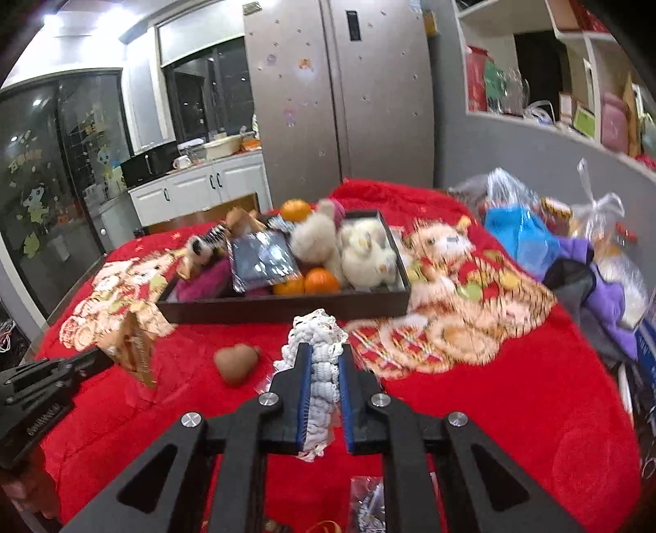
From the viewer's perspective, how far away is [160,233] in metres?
0.566

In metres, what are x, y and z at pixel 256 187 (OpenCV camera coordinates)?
(-0.470, -0.677, 1.643)

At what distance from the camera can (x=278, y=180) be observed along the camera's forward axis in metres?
1.238

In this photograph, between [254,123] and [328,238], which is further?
[254,123]

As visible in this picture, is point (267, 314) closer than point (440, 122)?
Yes

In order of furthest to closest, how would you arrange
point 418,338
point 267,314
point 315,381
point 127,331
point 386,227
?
point 386,227
point 267,314
point 418,338
point 127,331
point 315,381

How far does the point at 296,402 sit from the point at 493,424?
185 millimetres

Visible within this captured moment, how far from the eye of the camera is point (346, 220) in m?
0.416

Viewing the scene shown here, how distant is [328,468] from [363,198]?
50.3 cm

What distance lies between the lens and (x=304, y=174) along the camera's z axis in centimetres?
121.7

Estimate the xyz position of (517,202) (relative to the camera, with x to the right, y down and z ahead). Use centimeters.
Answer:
(40.3, -16.7, 38.8)

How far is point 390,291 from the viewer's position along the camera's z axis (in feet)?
0.804

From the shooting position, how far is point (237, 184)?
1.622 metres

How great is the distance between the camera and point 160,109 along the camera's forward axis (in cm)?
147.1

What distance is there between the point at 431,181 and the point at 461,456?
140.3cm

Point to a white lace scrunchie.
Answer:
(317,340)

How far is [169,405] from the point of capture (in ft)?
0.653

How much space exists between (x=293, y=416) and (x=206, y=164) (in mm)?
1892
